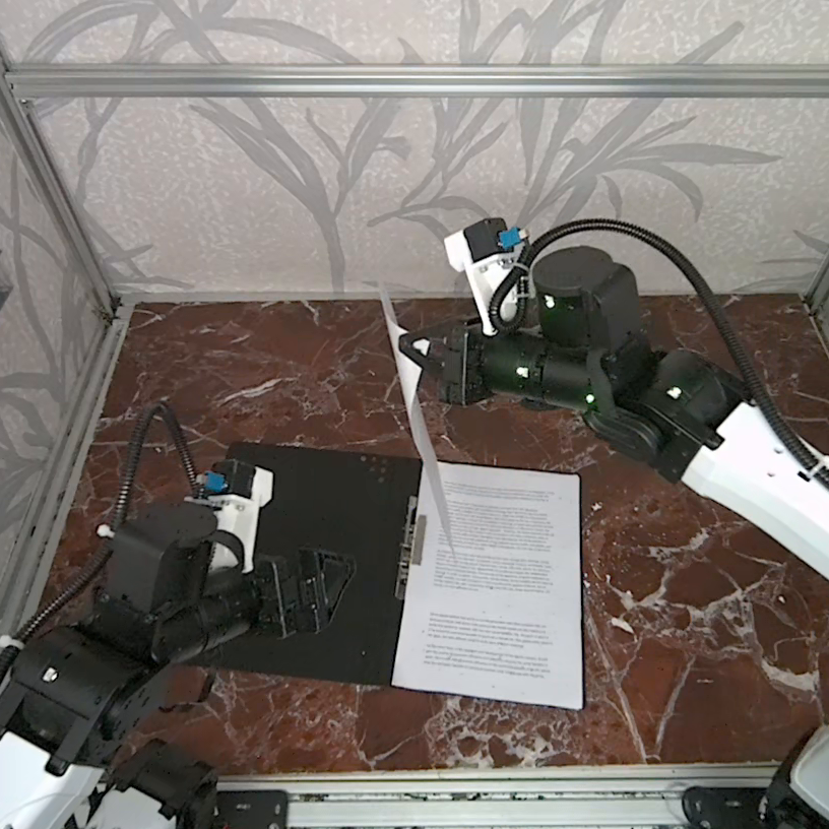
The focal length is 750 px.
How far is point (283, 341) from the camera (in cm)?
119.3
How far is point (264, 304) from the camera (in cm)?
124.3
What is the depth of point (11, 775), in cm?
44.8
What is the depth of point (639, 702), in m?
0.841
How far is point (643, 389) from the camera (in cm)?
51.8
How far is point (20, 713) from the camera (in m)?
0.473
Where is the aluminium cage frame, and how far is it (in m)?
(239, 795), 0.768 m
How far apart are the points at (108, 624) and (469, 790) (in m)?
0.465
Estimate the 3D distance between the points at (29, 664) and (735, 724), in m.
0.719
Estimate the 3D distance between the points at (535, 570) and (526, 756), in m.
0.210
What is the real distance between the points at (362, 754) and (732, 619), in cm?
46.3
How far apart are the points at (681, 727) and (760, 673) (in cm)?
11.9
